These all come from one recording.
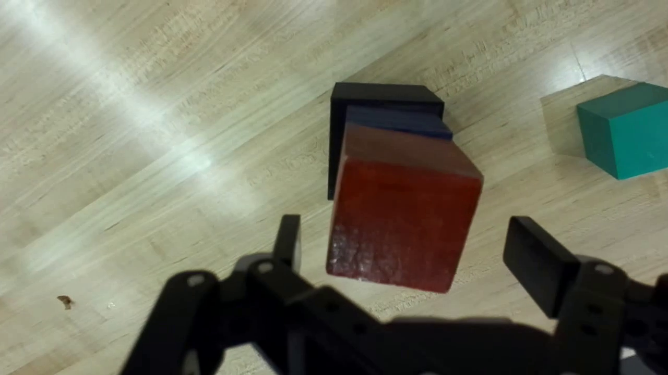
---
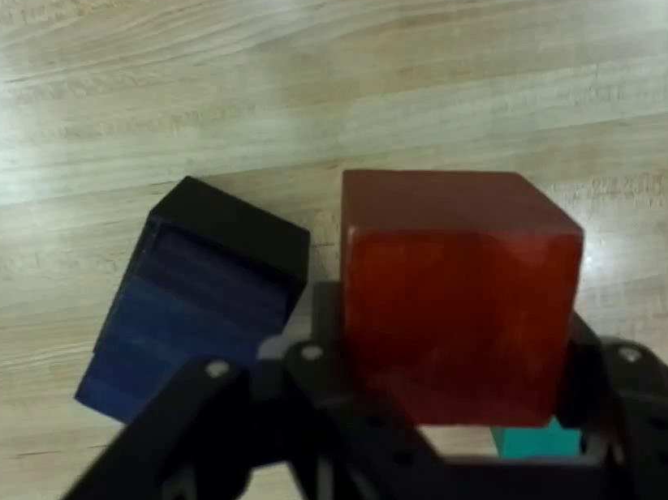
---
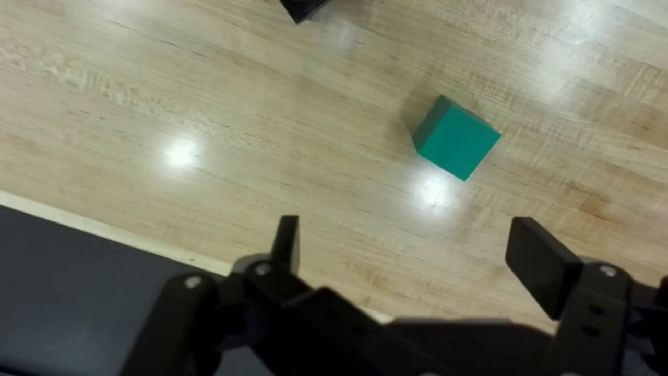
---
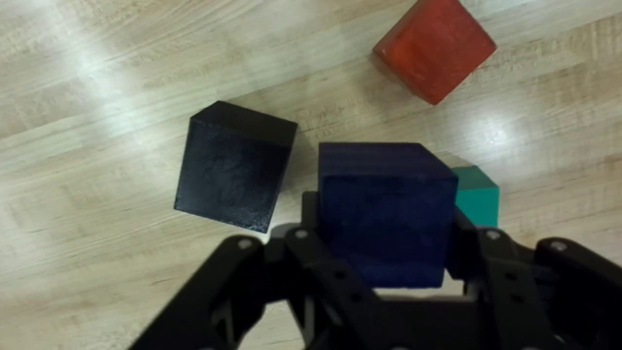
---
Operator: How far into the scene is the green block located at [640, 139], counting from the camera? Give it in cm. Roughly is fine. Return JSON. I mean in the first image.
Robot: {"estimate_cm": 24}
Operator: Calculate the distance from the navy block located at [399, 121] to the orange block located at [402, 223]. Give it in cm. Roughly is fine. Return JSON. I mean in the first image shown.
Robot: {"estimate_cm": 7}
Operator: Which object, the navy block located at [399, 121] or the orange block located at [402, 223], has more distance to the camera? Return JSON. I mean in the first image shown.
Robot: {"estimate": "navy block"}
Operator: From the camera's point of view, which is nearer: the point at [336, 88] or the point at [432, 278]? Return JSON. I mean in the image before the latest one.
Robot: {"estimate": "point at [336, 88]"}
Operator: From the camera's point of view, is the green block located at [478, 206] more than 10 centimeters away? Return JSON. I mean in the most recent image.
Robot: {"estimate": true}
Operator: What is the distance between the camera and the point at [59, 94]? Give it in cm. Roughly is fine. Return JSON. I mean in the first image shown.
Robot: {"estimate_cm": 31}
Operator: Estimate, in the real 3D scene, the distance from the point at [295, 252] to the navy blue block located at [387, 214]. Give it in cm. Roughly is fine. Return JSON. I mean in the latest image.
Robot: {"estimate_cm": 4}
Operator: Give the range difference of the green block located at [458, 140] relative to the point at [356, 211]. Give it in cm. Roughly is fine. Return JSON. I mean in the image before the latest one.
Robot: {"estimate_cm": -8}
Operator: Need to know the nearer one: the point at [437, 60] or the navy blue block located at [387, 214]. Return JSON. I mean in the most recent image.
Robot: {"estimate": "navy blue block located at [387, 214]"}
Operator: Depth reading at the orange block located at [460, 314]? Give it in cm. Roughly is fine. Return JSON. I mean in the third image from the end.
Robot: {"estimate_cm": 13}
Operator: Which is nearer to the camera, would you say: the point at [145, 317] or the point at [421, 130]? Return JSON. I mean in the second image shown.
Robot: {"estimate": "point at [145, 317]"}
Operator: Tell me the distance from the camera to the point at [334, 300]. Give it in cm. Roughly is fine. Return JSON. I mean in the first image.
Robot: {"estimate_cm": 9}
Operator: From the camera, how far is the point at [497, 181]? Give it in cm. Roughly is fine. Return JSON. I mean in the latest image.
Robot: {"estimate_cm": 30}
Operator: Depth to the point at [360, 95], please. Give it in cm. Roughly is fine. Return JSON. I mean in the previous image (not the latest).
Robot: {"estimate_cm": 32}
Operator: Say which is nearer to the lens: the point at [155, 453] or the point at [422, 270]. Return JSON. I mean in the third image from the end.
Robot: {"estimate": "point at [155, 453]"}
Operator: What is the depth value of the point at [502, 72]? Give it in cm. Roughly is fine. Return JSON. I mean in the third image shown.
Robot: {"estimate_cm": 30}
